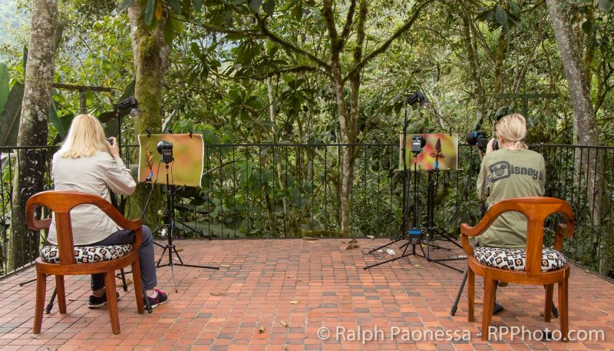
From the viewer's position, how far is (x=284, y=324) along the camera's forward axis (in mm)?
3668

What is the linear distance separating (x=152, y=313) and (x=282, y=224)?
5.98 meters

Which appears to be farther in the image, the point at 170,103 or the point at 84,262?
the point at 170,103

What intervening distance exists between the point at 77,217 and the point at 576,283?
14.6 ft

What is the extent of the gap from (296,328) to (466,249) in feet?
4.47

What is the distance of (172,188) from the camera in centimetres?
540

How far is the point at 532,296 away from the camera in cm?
427

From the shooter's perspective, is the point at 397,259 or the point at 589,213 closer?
the point at 397,259

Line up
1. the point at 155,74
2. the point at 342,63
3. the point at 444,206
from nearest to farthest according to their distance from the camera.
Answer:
the point at 155,74
the point at 444,206
the point at 342,63

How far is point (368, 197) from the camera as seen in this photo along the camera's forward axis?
31.9 ft

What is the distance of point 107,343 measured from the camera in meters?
3.38

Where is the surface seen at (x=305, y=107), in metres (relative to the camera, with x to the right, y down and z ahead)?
(-0.03, -1.18, 8.47)

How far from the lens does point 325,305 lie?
13.4ft

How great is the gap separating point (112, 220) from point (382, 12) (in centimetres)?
855

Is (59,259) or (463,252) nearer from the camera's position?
(59,259)

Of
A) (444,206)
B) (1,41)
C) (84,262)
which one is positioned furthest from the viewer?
(1,41)

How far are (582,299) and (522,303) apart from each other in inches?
23.6

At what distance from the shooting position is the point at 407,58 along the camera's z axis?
10.7 m

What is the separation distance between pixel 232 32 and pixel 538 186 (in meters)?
4.37

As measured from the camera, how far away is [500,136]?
3.62m

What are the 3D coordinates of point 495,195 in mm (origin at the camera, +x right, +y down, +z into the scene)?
(1354, 143, 3533)

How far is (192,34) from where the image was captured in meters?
9.88

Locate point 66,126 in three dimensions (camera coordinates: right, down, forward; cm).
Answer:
(-346, -71, 707)
